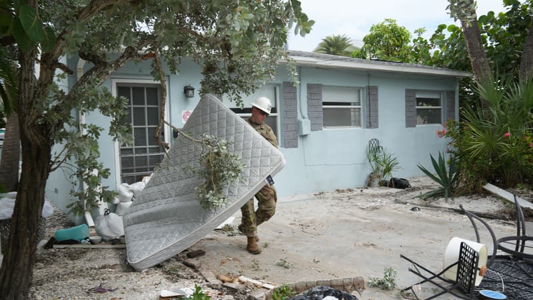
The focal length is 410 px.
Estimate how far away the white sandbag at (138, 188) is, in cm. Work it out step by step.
Edge pixels: (131, 191), (144, 182)
Actual size ≈ 24.7 cm
Apparent size = sqrt((144 - 131)^2 + (191 - 182)^2) = 16 px
Depth = focal length * actual size / apparent size = 410 * 24.7 / 16 = 632.9 cm
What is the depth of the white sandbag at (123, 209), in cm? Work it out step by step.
Edge pixels: (130, 200), (119, 215)
Actual size ≈ 28.5 cm
Apparent size = sqrt((130 - 119)^2 + (215 - 200)^2) = 19 px
Depth = focal length * actual size / apparent size = 410 * 28.5 / 19 = 615.0 cm
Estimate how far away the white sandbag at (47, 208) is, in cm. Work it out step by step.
Edge pixels: (48, 200), (44, 218)
Actual size ≈ 22.6 cm
Apparent size = sqrt((48 - 44)^2 + (218 - 200)^2) = 18 px
Depth = focal length * actual size / apparent size = 410 * 22.6 / 18 = 514.8 cm
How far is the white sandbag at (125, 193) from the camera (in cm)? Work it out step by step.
Edge pixels: (124, 183), (124, 202)
Actual size ≈ 29.9 cm
Apparent size = 202 - 183 = 19 px
Depth = focal length * actual size / apparent size = 410 * 29.9 / 19 = 645.2 cm
